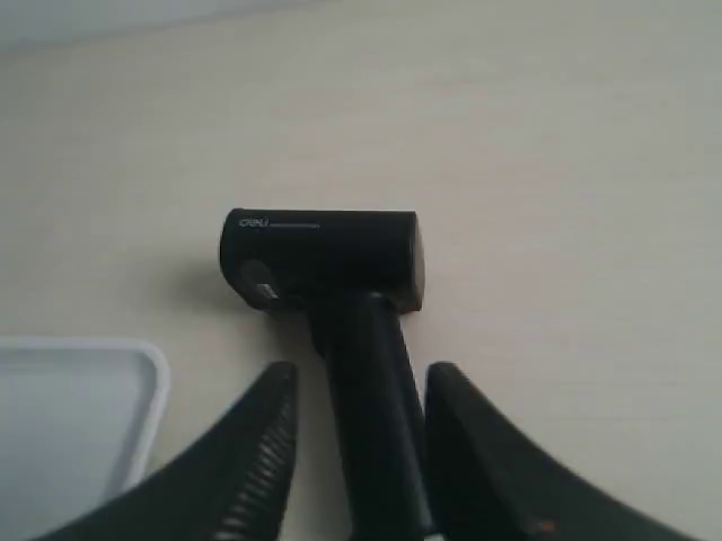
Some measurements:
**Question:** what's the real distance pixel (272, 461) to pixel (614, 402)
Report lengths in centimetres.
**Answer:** 21.6

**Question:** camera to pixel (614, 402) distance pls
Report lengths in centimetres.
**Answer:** 25.0

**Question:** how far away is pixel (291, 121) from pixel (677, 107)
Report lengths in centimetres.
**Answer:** 25.3

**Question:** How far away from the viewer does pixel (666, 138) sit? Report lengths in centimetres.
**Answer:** 33.0

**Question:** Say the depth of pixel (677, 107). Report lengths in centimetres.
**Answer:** 34.1

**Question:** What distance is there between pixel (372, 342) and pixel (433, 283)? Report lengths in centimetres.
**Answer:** 7.2

